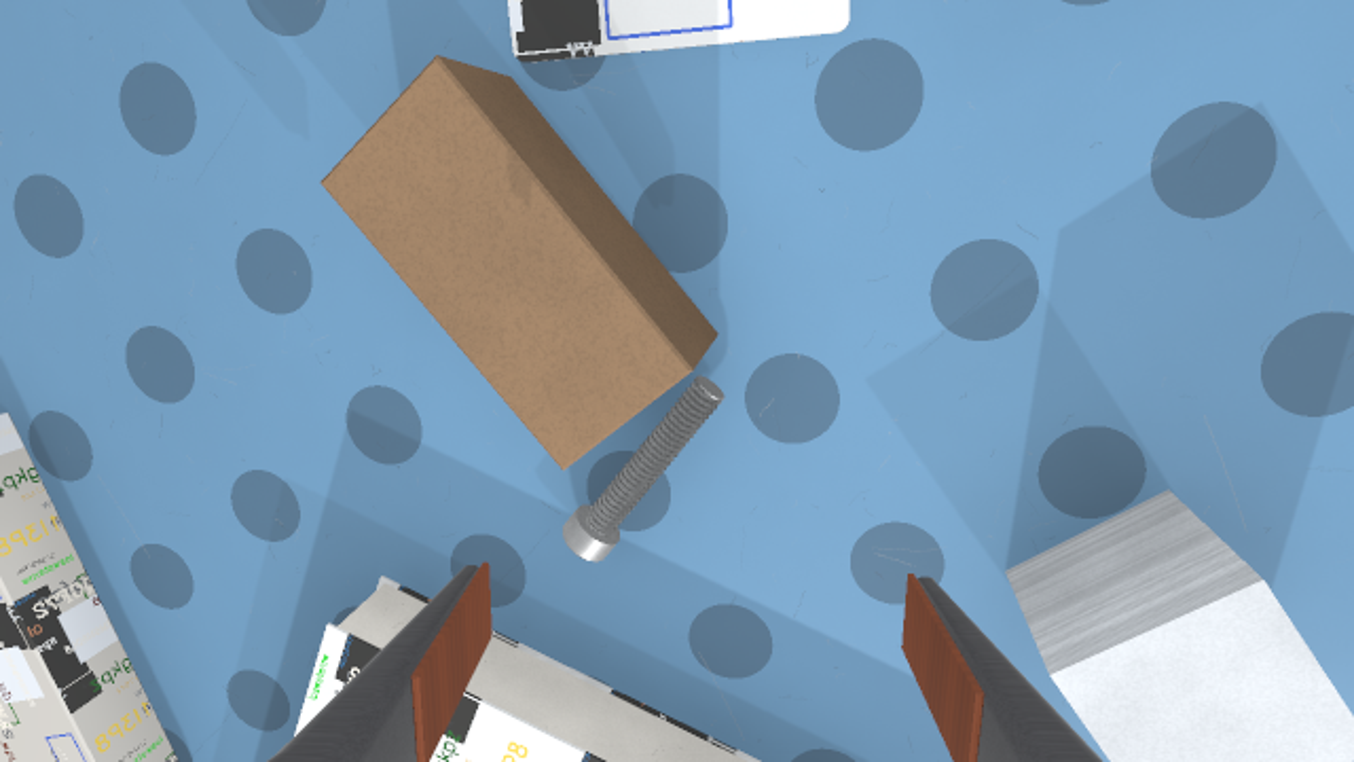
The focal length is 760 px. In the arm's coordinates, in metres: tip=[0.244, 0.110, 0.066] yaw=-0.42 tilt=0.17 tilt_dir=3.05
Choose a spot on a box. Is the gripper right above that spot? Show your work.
Box: at (519, 257)
Going straight down, the gripper lands at: (739, 467)
Gap right in the picture: about -0.047 m
Gap up in the picture: about 0.063 m
Picture right, in the arm's axes = (cos(yaw), sin(yaw)) = (cos(-0.42), sin(-0.42)) = (0.913, -0.408)
Picture up, in the arm's axes = (-sin(yaw), cos(yaw)) = (0.408, 0.913)
Move = gap right * picture right + gap up * picture up = -0.047 * (0.913, -0.408) + 0.063 * (0.408, 0.913) = (-0.017, 0.077) m
Target = tip + move = (0.244, 0.110) + (-0.017, 0.077) = (0.227, 0.187) m
Length of the move = sqrt((-0.017)^2 + 0.077^2) = 0.079 m
Lined up (within 0.02 m)? 0.079 >= 0.02, so no
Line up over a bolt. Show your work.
Bolt: at (639, 473)
Going straight down, the gripper lands at: (739, 467)
Gap right in the picture: about -0.027 m
Gap up in the picture: about 0.001 m
Picture right, in the arm's axes = (cos(yaw), sin(yaw)) = (cos(-0.42), sin(-0.42)) = (0.913, -0.408)
Picture up, in the arm's axes = (-sin(yaw), cos(yaw)) = (0.408, 0.913)
Move = gap right * picture right + gap up * picture up = -0.027 * (0.913, -0.408) + 0.001 * (0.408, 0.913) = (-0.024, 0.012) m
Target = tip + move = (0.244, 0.110) + (-0.024, 0.012) = (0.220, 0.122) m
Length of the move = sqrt((-0.024)^2 + 0.012^2) = 0.027 m
Lined up already (within 0.02 m)? 0.027 >= 0.02, so no
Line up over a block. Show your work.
Block: at (1177, 646)
Going straight down, the gripper lands at: (739, 467)
Gap right in the picture: about 0.098 m
Gap up in the picture: about -0.013 m
Picture right, in the arm's axes = (cos(yaw), sin(yaw)) = (cos(-0.42), sin(-0.42)) = (0.913, -0.408)
Picture up, in the arm's axes = (-sin(yaw), cos(yaw)) = (0.408, 0.913)
Move = gap right * picture right + gap up * picture up = 0.098 * (0.913, -0.408) + (-0.013) * (0.408, 0.913) = (0.084, -0.052) m
Target = tip + move = (0.244, 0.110) + (0.084, -0.052) = (0.328, 0.058) m
Length of the move = sqrt(0.084^2 + (-0.052)^2) = 0.099 m
Lined up already (within 0.02 m)? 0.099 >= 0.02, so no
